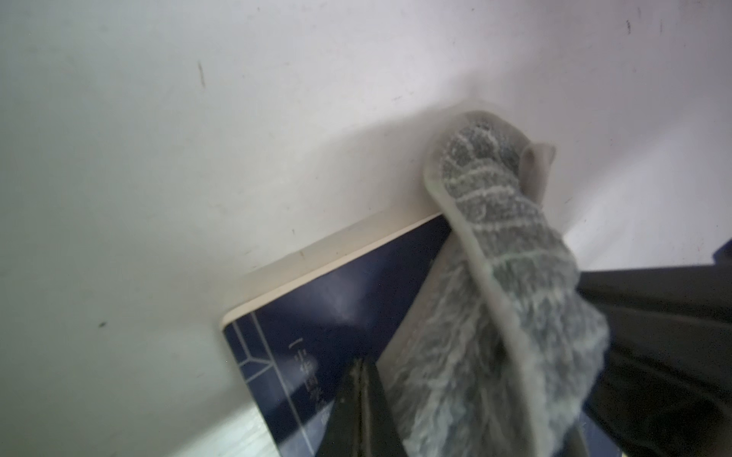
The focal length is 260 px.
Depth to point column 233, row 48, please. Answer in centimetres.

6.8 cm

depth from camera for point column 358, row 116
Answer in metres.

0.085 m

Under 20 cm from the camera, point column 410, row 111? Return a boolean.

true

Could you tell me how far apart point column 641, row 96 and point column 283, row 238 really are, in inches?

10.2 in

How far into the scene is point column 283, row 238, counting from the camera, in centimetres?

8.0 cm

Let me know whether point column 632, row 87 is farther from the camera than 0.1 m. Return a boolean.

true

